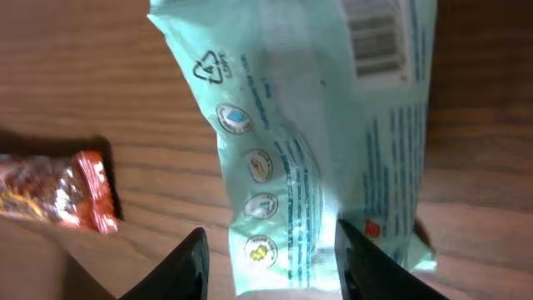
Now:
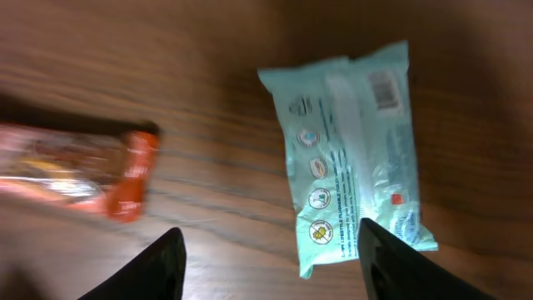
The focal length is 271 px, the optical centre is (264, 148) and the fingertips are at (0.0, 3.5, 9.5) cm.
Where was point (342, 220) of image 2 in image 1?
[293, 237]
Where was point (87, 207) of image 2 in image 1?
[70, 223]
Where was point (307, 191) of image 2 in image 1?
[243, 196]
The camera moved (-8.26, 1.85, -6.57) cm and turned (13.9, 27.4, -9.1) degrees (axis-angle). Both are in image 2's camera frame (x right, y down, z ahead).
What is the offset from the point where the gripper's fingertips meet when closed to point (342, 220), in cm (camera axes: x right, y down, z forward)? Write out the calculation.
Same point in image 1: (293, 237)
Lens distortion: small
Without the rotation = (293, 237) rotated by (-13.9, -27.4, 9.1) degrees = (128, 324)
Shift in x = 128 - 342 = -214 px
Pixels from centre = 128 - 264 = -136 px
Depth = (focal length · move right - pixels from centre · move ahead) / shift = (271 · (-8.26) - (-136) · (-6.57)) / (-214) = (-2238.46 - 893.52) / (-214) = -3131.98 / (-214) = 14.6 cm
Right of the camera = (x - centre x) · depth / focal length = (342 - 264) · 14.6 / 271 = 4.2 cm
Down from the camera = (y - centre y) · depth / focal length = (220 - 148) · 14.6 / 271 = 3.9 cm
Offset = (right, down, depth) - fingertips = (4.2, 3.9, 14.6) - (0.0, 3.5, 9.5) = (4.2, 0.4, 5.1) cm
Would the fingertips close on that exact spot? no
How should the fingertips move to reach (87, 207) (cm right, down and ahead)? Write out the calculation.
Same point in image 1: (70, 223)
Lens distortion: small
Without the rotation = (70, 223) rotated by (-13.9, -27.4, 9.1) degrees = (-379, 325)
Shift in x = -379 - 87 = -466 px
Pixels from centre = -379 - 264 = -643 px
Depth = (focal length · move right - pixels from centre · move ahead) / shift = (271 · (-8.26) - (-643) · (-6.57)) / (-466) = (-2238.46 - 4224.51) / (-466) = -6462.97 / (-466) = 13.9 cm
Right of the camera = (x - centre x) · depth / focal length = (87 - 264) · 13.9 / 271 = -9.1 cm
Down from the camera = (y - centre y) · depth / focal length = (207 - 148) · 13.9 / 271 = 3.0 cm
Offset = (right, down, depth) - fingertips = (-9.1, 3.0, 13.9) - (0.0, 3.5, 9.5) = (-9.1, -0.5, 4.4) cm
Would the fingertips close on that exact spot? no
